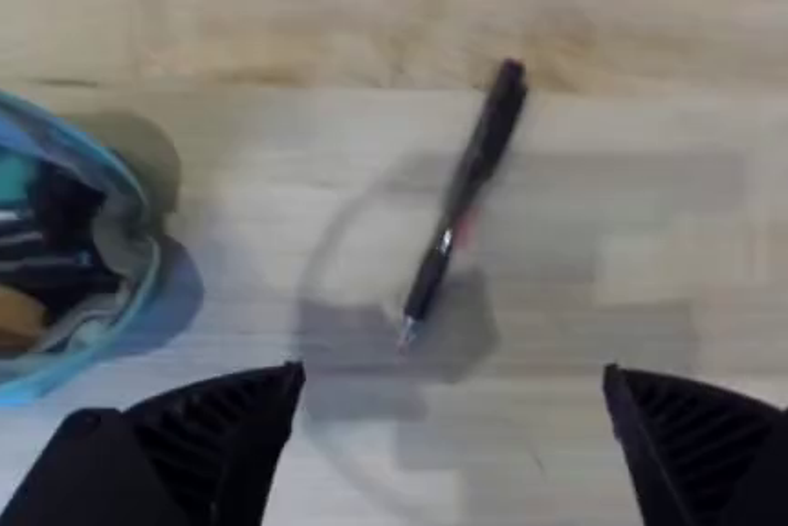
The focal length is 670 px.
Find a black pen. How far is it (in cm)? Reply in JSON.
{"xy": [508, 90], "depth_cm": 30.4}
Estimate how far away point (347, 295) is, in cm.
31.9
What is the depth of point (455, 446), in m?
0.33
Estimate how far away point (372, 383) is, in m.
0.32
